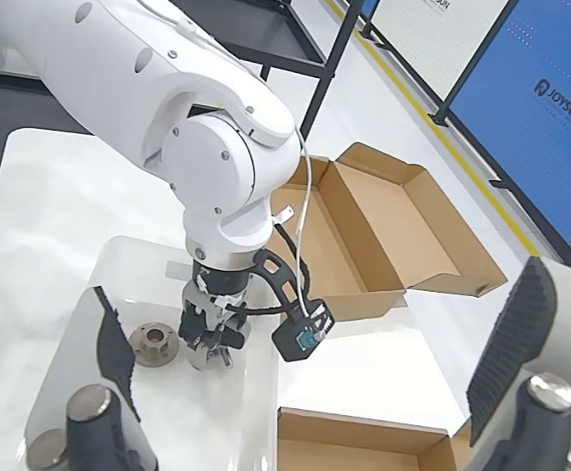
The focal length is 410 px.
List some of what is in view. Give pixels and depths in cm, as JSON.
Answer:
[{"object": "white table", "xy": [19, 196], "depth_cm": 53.8}]

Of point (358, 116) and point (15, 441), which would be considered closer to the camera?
point (15, 441)

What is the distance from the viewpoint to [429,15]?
7.666 feet

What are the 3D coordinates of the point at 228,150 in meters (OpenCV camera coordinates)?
(-0.040, -0.057, 0.289)

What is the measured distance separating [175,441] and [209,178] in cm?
27.3

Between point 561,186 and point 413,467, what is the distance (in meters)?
1.761

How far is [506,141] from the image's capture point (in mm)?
1960

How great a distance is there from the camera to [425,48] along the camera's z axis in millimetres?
2376

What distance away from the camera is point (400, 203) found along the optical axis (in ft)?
2.605

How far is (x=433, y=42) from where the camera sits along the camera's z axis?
7.637ft

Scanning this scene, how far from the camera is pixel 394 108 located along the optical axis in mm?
2246

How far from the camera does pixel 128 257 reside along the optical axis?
0.495 metres

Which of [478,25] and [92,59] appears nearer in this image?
[92,59]

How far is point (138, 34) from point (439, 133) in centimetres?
221.2

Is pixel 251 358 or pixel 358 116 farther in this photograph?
pixel 358 116

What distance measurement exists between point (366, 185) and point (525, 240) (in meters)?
1.400

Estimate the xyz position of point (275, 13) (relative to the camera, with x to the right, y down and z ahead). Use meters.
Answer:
(-0.027, -0.542, 0.993)

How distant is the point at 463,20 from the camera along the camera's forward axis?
2128mm
